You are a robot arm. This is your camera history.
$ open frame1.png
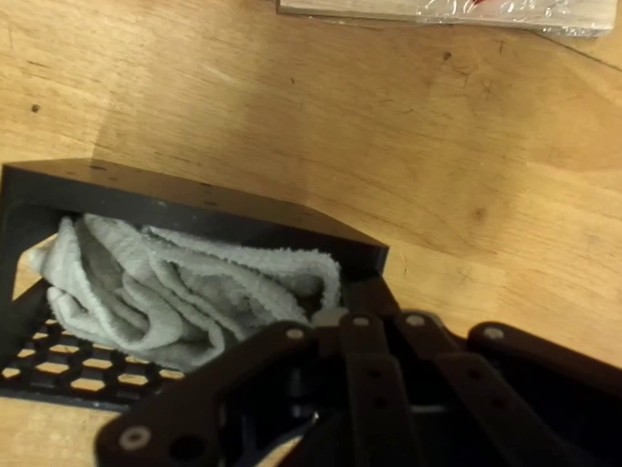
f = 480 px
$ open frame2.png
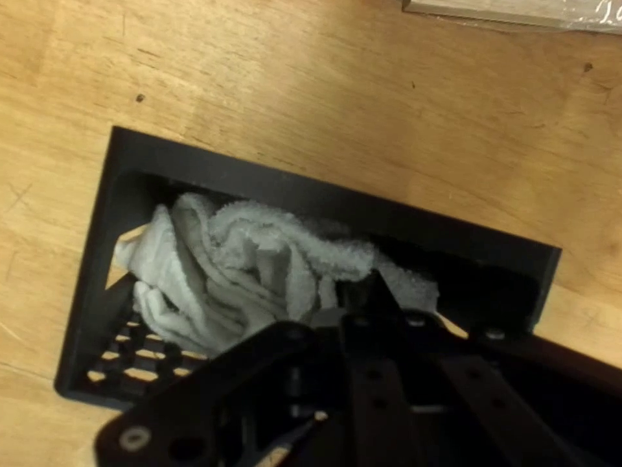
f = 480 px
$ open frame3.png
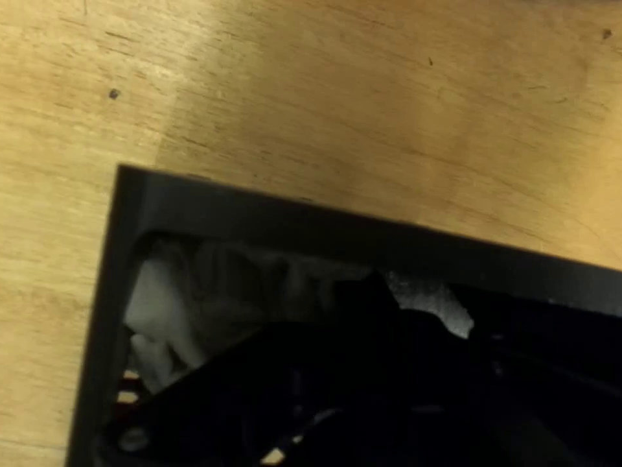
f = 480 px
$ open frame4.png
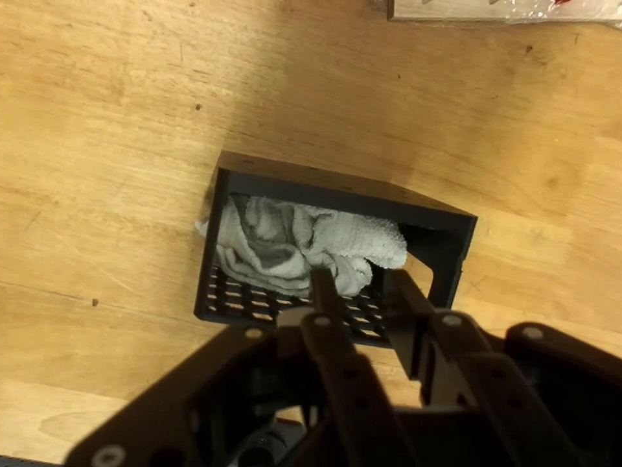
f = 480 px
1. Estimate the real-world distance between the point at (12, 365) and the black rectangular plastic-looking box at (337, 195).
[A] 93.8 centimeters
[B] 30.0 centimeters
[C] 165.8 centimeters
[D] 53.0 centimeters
B
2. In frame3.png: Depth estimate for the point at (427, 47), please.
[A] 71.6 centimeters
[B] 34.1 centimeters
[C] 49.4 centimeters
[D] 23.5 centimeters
D
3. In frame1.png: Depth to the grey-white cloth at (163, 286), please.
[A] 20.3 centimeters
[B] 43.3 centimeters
A
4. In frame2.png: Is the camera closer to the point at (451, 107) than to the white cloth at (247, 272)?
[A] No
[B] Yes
A
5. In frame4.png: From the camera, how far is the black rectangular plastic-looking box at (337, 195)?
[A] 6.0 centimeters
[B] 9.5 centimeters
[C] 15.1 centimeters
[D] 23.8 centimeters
D
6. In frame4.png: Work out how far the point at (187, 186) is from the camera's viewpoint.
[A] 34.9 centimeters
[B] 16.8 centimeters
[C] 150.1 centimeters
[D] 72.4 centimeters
A
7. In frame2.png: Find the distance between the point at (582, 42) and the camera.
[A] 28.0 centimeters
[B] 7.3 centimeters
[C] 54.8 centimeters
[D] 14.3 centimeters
A
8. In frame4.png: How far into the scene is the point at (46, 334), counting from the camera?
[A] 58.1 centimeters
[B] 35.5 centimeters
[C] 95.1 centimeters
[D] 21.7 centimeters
B
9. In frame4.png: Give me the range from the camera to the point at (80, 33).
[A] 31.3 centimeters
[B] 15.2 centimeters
A
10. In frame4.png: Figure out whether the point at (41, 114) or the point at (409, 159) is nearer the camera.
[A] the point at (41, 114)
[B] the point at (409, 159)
A
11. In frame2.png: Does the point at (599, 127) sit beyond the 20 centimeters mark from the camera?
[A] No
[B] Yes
B
